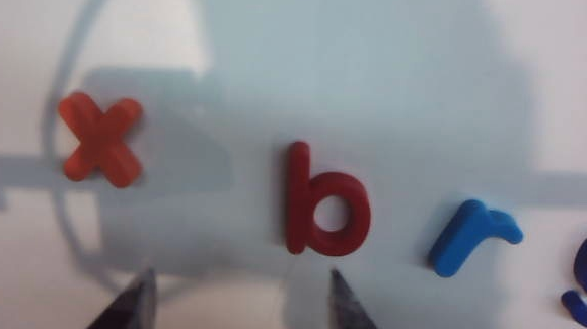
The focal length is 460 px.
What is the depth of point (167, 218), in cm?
13.4
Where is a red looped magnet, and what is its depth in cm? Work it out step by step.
Location: (306, 192)
Edges: (286, 198), (368, 200)
Apparent size = sqrt((368 - 286)**2 + (200 - 198)**2) = 82 px
Physical size ~ 2.2 cm
Depth = focal length * physical size / apparent size = 460 * 2.2 / 82 = 12.3 cm
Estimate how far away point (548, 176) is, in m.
0.125
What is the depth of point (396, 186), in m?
0.128
